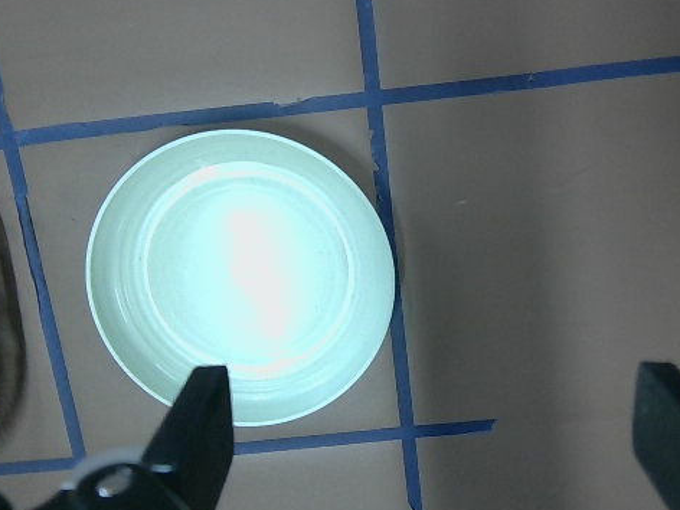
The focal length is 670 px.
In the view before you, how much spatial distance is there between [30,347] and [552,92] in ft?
1.291

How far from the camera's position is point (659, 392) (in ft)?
0.428

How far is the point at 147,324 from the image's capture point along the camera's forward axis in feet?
1.521

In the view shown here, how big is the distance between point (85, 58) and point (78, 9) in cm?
3.0

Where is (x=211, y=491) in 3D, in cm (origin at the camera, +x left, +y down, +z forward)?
(2.4, 4.5, 13.3)

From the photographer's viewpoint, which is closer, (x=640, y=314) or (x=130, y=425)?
(x=640, y=314)

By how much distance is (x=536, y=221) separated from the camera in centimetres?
43.7

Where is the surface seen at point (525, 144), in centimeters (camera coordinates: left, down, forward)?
(-11.9, -7.1, 42.4)

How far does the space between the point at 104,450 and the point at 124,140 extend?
22.7cm

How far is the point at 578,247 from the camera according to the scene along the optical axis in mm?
440

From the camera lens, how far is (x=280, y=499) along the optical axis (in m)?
0.509

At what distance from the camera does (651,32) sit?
1.308ft

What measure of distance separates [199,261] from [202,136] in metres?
0.089

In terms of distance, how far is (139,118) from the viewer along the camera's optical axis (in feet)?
1.435

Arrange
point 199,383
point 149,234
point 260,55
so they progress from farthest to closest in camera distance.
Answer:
point 149,234
point 260,55
point 199,383

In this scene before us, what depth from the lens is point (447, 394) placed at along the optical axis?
1.562ft

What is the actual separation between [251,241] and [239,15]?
0.471 feet

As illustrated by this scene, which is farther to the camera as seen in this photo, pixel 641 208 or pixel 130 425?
pixel 130 425

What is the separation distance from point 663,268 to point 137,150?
356 mm

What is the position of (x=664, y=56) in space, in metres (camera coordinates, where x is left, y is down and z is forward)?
(-0.202, -0.123, 0.402)

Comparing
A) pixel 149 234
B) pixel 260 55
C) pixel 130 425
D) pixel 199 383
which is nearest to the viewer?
pixel 199 383

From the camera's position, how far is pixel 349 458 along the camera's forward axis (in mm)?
496

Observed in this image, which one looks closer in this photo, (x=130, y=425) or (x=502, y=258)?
(x=502, y=258)
